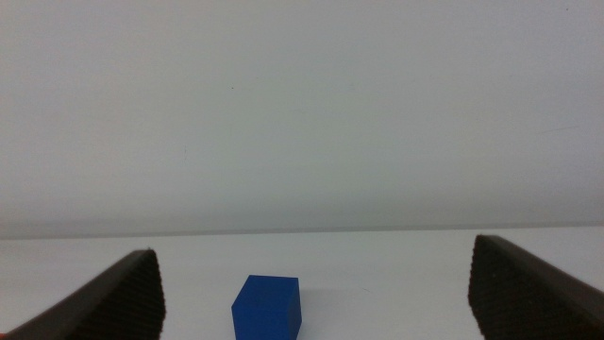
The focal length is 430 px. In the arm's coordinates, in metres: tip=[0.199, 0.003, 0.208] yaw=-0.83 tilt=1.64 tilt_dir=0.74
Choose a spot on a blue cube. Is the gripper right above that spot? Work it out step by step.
Blue cube: pixel (266, 307)
Where the gripper would land: below the picture
Error right in the picture: about -0.043 m
Error up in the picture: about 0.222 m
Picture right, in the arm's axes = (cos(yaw), sin(yaw)) = (cos(-0.83), sin(-0.83)) = (0.675, -0.738)
Picture up, in the arm's axes = (-sin(yaw), cos(yaw)) = (0.738, 0.675)
Move = error right * picture right + error up * picture up = -0.043 * (0.675, -0.738) + 0.222 * (0.738, 0.675) = (0.135, 0.182) m
New position = tip + move = (0.199, 0.003) + (0.135, 0.182) = (0.334, 0.185) m
Length of the move = sqrt(0.135^2 + 0.182^2) = 0.227 m
Lined up (within 0.02 m)? 0.227 >= 0.02, so no
